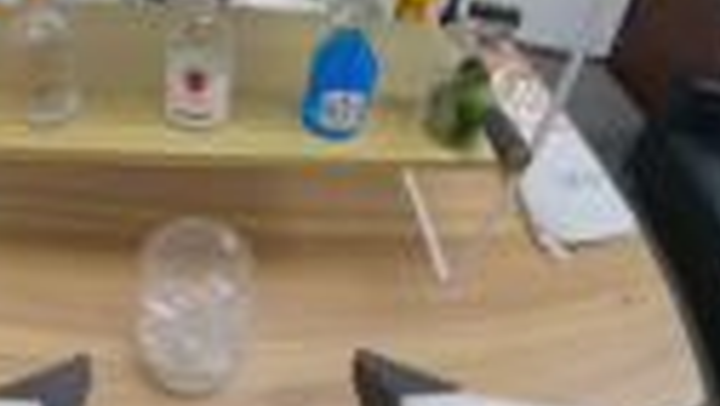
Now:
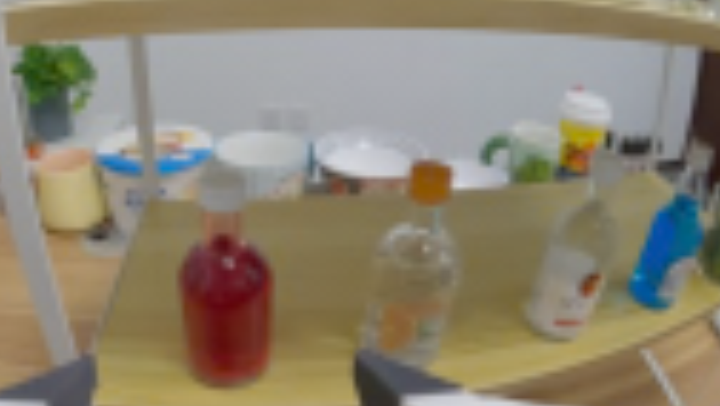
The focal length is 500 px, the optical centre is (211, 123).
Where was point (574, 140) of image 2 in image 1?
out of view
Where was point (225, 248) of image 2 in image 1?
out of view
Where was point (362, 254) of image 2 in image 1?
[75, 44]
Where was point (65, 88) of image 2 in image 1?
out of view
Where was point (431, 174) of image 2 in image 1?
out of view
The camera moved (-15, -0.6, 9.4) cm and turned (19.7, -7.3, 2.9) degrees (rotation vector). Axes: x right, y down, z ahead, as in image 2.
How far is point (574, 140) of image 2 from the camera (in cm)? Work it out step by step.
In image 1: out of view, so can't triangulate
Depth ≈ 58.8 cm
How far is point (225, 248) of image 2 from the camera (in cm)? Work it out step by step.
In image 1: out of view, so can't triangulate
Depth ≈ 18.8 cm
